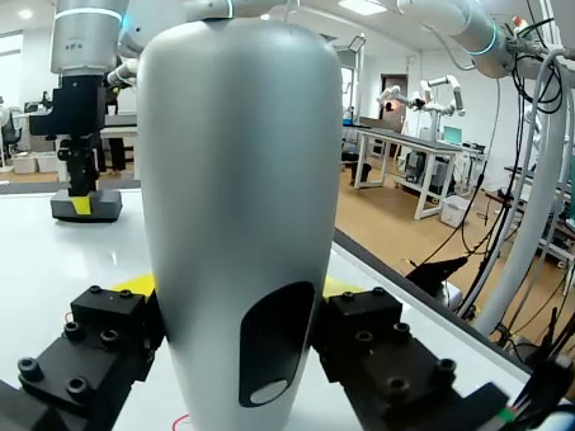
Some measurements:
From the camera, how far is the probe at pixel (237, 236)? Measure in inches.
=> 2.5
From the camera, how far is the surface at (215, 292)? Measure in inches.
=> 2.6
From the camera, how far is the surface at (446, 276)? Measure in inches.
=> 37.7
